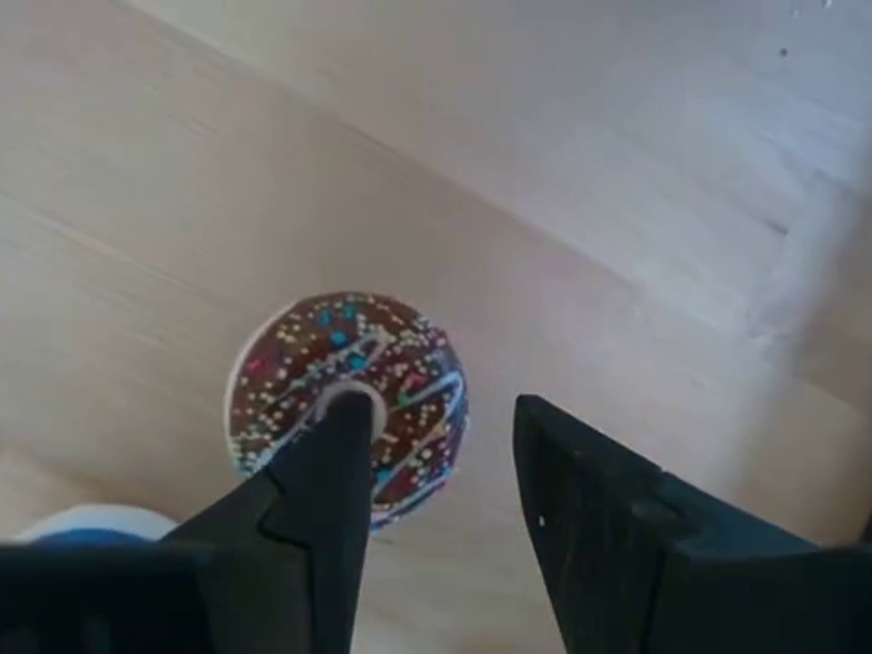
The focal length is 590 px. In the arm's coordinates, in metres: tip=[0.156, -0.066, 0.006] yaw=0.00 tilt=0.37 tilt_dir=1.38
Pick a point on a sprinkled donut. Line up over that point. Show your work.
Sprinkled donut: at (349, 338)
Going straight down, the gripper lands at: (454, 424)
Gap right in the image ≈ -0.019 m
Gap up in the image ≈ 0.016 m
Image right, in the arm's axes = (cos(yaw), sin(yaw)) = (cos(0.00), sin(0.00)) = (1.000, 0.000)
Image up, in the arm's axes = (-sin(yaw), cos(yaw)) = (0.000, 1.000)
Move = gap right × image right + gap up × image up = -0.019 × (1.000, 0.000) + 0.016 × (0.000, 1.000) = (-0.019, 0.016) m
New position = tip + move = (0.156, -0.066) + (-0.019, 0.016) = (0.137, -0.050) m
Length of the move = √((-0.019)² + 0.016²) = 0.025 m
Lined up already (within 0.02 m)? 0.025 ≥ 0.02, so no
